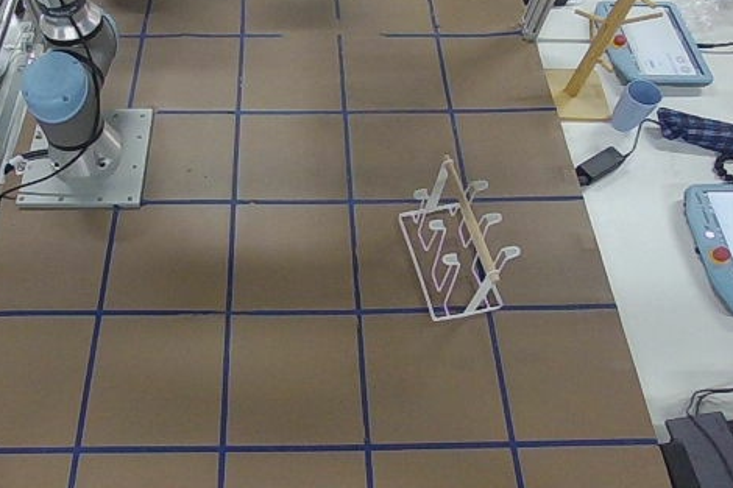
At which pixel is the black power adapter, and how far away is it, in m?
(587, 170), 1.281 m
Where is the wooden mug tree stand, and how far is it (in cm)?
(579, 91), 139.2 cm
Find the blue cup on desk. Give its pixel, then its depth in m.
(635, 103), 1.289 m
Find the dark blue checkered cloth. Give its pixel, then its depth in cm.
(693, 130), 130.6 cm
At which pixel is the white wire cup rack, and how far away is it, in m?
(446, 237), 1.139 m
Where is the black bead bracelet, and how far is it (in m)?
(725, 156), 1.308 m
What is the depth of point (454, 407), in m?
0.975
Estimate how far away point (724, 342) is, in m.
1.104
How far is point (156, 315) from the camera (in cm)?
106.1
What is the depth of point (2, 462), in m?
0.935
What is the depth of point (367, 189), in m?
1.194
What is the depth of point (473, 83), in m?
1.341
